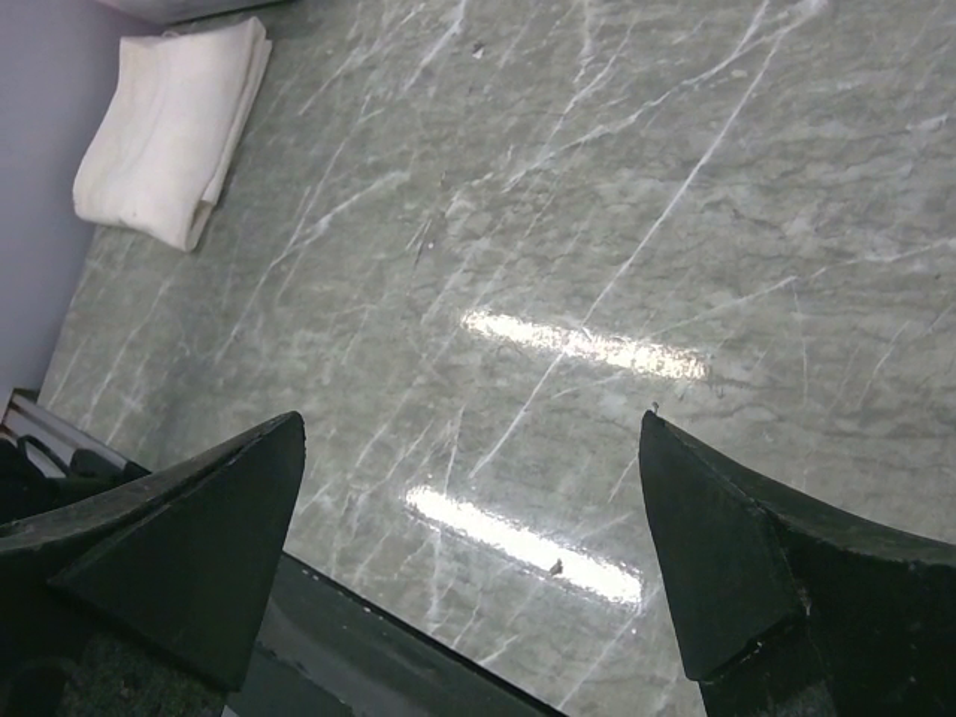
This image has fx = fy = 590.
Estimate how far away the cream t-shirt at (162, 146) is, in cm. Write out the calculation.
Actual span ≈ 22.4 cm
Edge pixels: (135, 228), (200, 31)
Span in pixels = √((200 − 135)² + (228 − 31)²) = 207 px
Depth = focal length × actual span ÷ span in pixels = 590 × 22.4 ÷ 207 = 63.8 cm
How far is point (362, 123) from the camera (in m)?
0.51
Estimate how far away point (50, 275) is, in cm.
71.7
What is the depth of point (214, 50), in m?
0.61
